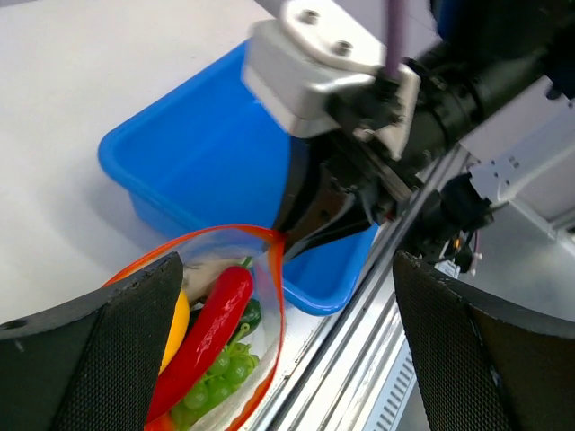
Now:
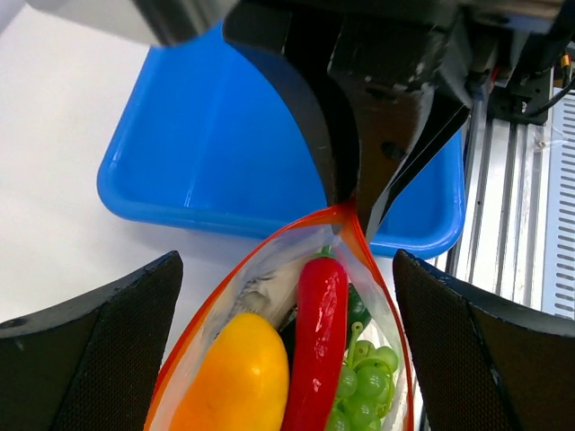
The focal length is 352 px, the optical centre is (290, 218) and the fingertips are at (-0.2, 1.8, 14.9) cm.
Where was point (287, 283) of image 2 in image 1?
[208, 277]
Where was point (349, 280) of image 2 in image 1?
[253, 293]
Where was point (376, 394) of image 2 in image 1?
[237, 382]
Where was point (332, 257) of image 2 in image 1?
[249, 270]
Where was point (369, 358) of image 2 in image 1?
[243, 354]
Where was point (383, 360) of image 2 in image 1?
[252, 359]
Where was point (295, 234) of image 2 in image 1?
[233, 237]
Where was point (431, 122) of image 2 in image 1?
[348, 215]
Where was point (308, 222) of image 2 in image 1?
[250, 230]
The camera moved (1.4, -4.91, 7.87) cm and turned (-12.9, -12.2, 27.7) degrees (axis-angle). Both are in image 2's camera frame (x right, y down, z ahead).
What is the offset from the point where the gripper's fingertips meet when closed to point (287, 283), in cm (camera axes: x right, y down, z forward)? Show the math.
Same point in image 1: (208, 277)
Lens distortion: small
With the camera's turn undone = (208, 277) rotated by (12.9, 12.2, -27.7) degrees = (299, 212)
Disparity in y = 212 - 283 = -71 px
Pixels from centre = 212 - 218 = -6 px
Depth = (focal length * move down - pixels from centre * move ahead) / disparity = (352 * (-4.91) - (-6) * 7.87) / (-71) = (-1728.32 - (-47.22)) / (-71) = -1681.1 / (-71) = 23.7 cm
Right of the camera = (x - centre x) * depth / focal length = (287 - 290) * 23.7 / 352 = -0.2 cm
Down from the camera = (y - centre y) * depth / focal length = (283 - 218) * 23.7 / 352 = 4.4 cm
From the fingertips = (right, down, depth) - fingertips = (-0.2, 4.4, 23.7) - (-0.2, 1.8, 14.9) = (0.0, 2.6, 8.8) cm
If I closed now, would that point be between the fingertips? no
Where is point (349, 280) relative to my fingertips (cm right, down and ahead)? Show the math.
Same point in image 1: (253, 293)
Lens distortion: small
With the camera's turn undone = (253, 293) rotated by (12.9, 12.2, -27.7) degrees = (346, 206)
Disparity in y = 206 - 280 = -74 px
Pixels from centre = 206 - 218 = -12 px
Depth = (focal length * move down - pixels from centre * move ahead) / disparity = (352 * (-4.91) - (-12) * 7.87) / (-74) = (-1728.32 - (-94.44)) / (-74) = -1633.88 / (-74) = 22.1 cm
Right of the camera = (x - centre x) * depth / focal length = (349 - 290) * 22.1 / 352 = 3.7 cm
Down from the camera = (y - centre y) * depth / focal length = (280 - 218) * 22.1 / 352 = 3.9 cm
From the fingertips = (right, down, depth) - fingertips = (3.7, 3.9, 22.1) - (-0.2, 1.8, 14.9) = (3.9, 2.1, 7.2) cm
If I closed now, would that point be between the fingertips? no
